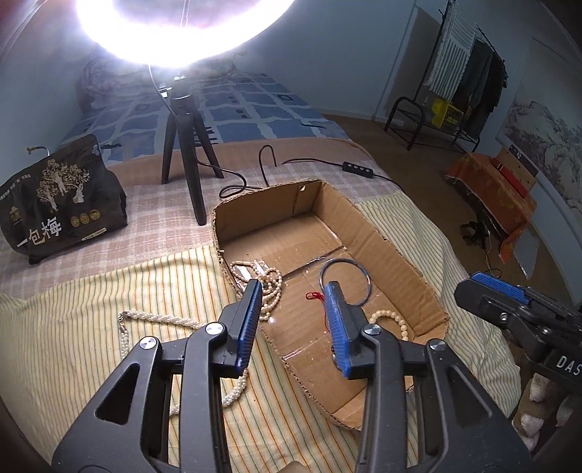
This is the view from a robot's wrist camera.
### What's the depth to the black tripod near [186, 152]?
Maybe 26 centimetres.

### From the camera's point of view, is the spot at [389, 65] or the spot at [308, 260] farther away?
Looks like the spot at [389, 65].

### What is the depth value of the spot at [438, 101]?
It's about 147 centimetres away.

